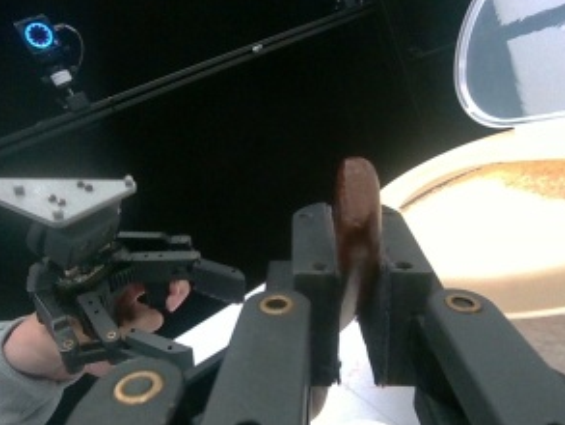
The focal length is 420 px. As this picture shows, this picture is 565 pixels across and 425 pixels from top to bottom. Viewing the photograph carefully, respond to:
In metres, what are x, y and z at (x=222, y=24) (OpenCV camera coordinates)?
(-0.170, -0.542, 1.216)

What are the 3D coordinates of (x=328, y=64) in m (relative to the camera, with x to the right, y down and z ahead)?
(0.155, -0.488, 1.381)

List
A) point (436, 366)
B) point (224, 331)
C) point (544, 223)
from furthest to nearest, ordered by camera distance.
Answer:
1. point (224, 331)
2. point (544, 223)
3. point (436, 366)

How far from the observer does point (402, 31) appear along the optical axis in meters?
1.45

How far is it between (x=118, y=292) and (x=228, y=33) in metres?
1.08

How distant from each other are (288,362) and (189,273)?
0.26m

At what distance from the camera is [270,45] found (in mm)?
1277

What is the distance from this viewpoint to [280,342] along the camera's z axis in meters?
0.06

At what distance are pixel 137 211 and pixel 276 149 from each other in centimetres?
45.4

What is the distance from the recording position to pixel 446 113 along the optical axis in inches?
59.33

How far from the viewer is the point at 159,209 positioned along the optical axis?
1180 mm

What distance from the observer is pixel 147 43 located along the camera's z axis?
112.8cm

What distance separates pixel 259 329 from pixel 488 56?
320 millimetres

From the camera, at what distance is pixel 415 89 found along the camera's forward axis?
1.50 metres

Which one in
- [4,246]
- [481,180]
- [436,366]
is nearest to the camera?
[436,366]

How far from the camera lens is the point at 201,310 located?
4.023 feet

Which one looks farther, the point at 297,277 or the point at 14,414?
the point at 14,414

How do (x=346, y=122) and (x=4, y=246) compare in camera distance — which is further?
(x=346, y=122)

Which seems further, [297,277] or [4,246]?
[4,246]

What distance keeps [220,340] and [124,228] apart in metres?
0.71

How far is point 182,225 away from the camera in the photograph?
1214mm

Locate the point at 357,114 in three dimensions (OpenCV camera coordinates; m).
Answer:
(0.264, -0.340, 1.452)

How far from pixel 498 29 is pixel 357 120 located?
117.6cm
